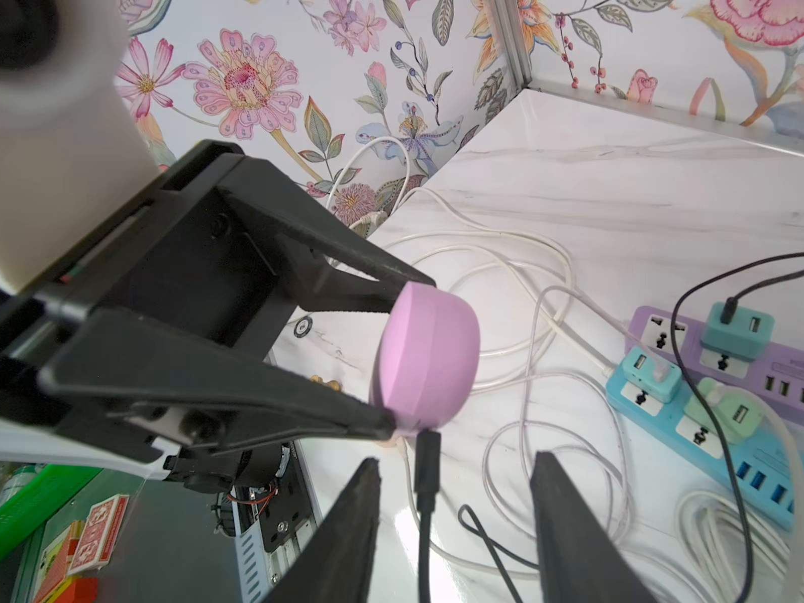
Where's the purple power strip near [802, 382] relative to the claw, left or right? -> right
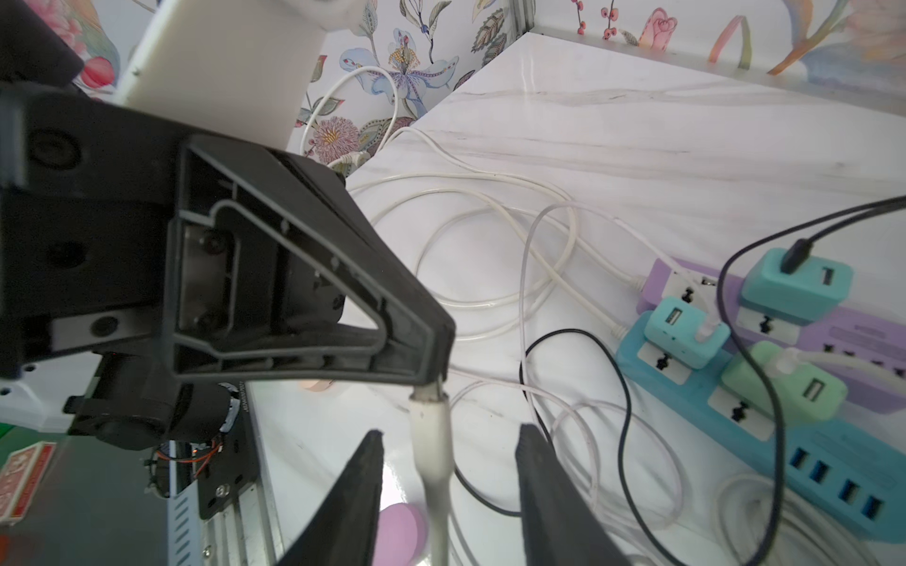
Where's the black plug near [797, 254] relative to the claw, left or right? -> right
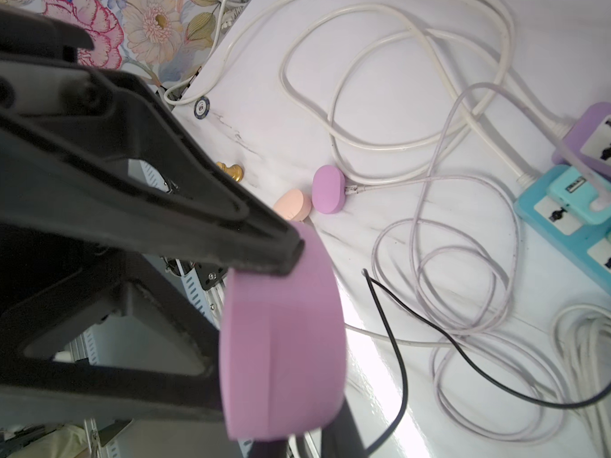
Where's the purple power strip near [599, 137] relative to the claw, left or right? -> right
